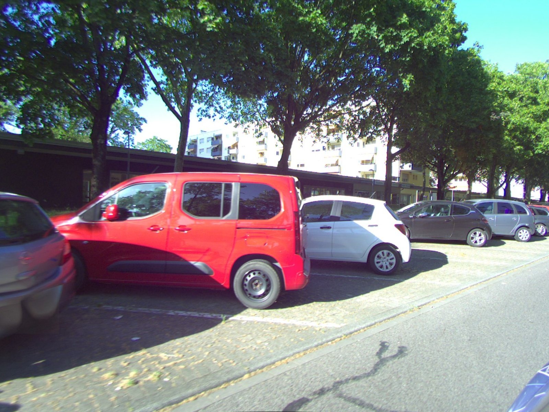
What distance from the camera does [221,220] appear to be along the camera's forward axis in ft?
15.1

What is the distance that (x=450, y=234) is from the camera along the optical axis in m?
11.4

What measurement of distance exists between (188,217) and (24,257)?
6.46 feet

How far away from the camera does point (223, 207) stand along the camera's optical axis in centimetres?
462

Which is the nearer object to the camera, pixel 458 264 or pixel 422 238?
pixel 458 264

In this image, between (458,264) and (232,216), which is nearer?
(232,216)

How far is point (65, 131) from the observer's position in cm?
3801

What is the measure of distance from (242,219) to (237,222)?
0.24ft

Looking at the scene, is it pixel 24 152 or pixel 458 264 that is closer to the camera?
pixel 458 264

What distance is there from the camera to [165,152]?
74.2 feet

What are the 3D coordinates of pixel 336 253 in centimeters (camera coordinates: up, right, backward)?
(-94, 127, -698)

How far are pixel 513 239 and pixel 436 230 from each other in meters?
4.62

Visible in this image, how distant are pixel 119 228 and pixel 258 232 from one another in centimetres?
193

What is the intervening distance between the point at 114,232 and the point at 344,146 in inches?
2330

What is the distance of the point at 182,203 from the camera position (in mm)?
4750

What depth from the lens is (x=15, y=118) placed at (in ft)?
48.3

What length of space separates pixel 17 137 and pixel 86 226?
54.3 feet

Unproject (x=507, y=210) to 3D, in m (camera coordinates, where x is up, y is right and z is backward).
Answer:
(-0.18, 9.56, -13.93)

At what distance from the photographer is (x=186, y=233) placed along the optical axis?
182 inches

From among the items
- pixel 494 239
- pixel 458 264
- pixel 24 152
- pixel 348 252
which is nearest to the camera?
pixel 348 252

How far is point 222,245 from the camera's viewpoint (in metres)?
4.58

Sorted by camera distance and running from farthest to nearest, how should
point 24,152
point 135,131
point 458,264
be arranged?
point 135,131
point 24,152
point 458,264

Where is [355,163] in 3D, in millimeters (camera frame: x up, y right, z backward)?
(7069, 14098, -59446)
